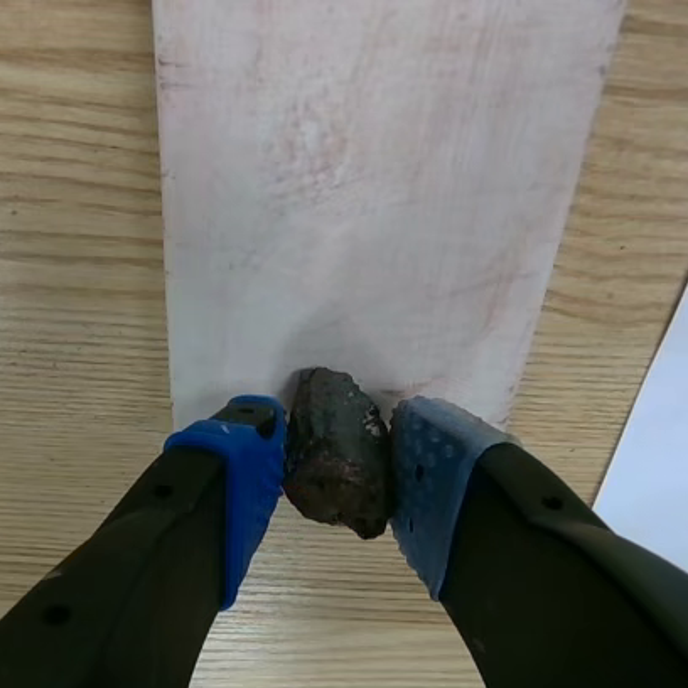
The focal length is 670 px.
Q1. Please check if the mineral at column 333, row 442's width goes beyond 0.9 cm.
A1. Yes

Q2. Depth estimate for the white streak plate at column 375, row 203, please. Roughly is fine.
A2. 10 cm

